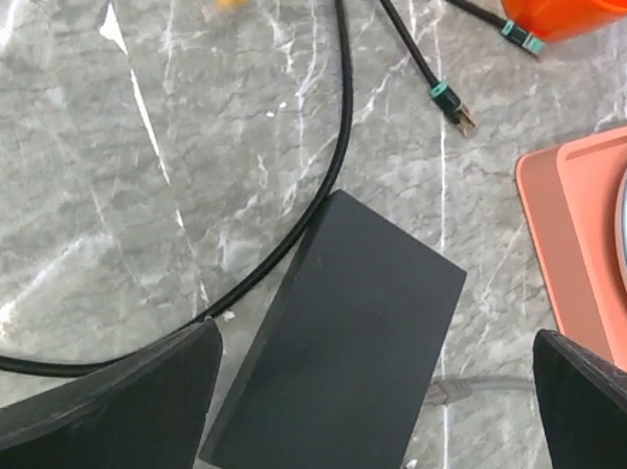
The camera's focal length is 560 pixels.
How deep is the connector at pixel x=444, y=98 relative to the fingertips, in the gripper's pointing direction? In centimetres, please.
26.2 cm

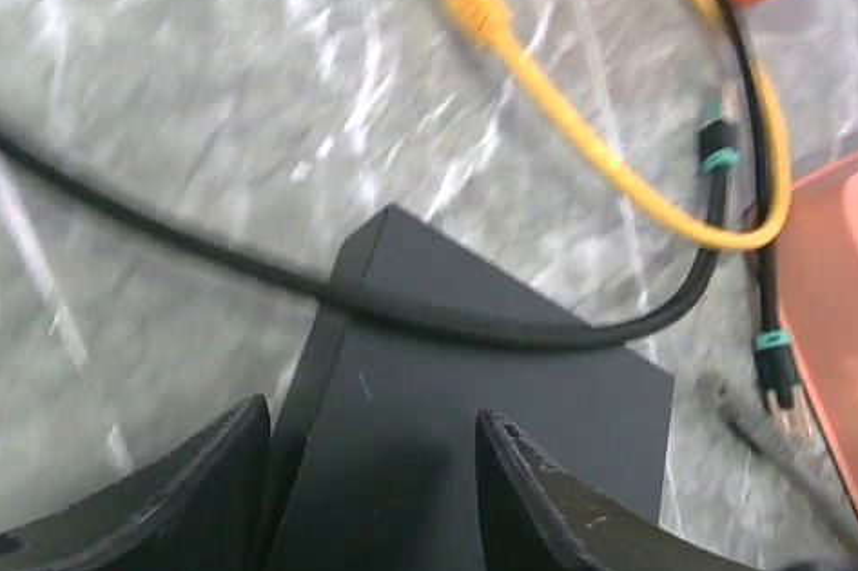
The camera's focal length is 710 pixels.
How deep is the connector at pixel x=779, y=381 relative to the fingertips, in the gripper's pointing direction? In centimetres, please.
7.3 cm

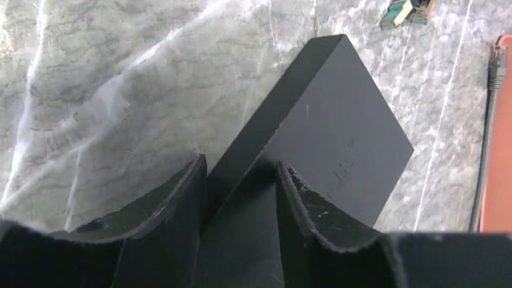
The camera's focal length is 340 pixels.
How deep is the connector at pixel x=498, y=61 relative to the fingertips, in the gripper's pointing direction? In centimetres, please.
17.1 cm

